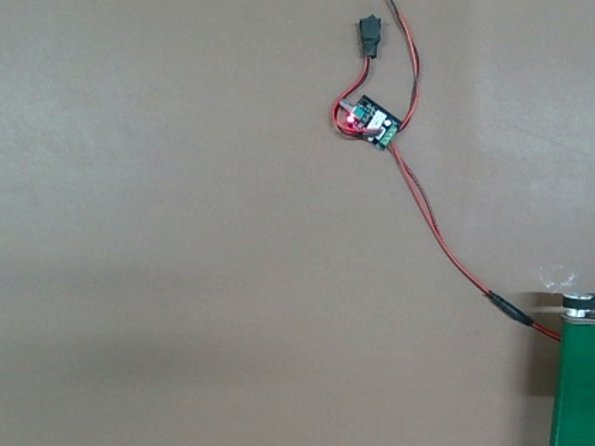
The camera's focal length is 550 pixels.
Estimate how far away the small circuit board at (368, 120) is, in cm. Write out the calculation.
True span ≈ 5.0 cm
Edge pixels: (351, 108), (392, 136)
Span in pixels = √((392 − 351)² + (136 − 108)²) = 50 px
Distance = focal length × true span / span in pixels = 550 × 5.0 / 50 = 55.0 cm
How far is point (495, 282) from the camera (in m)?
0.59
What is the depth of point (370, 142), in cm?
56.7
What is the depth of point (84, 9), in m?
0.54
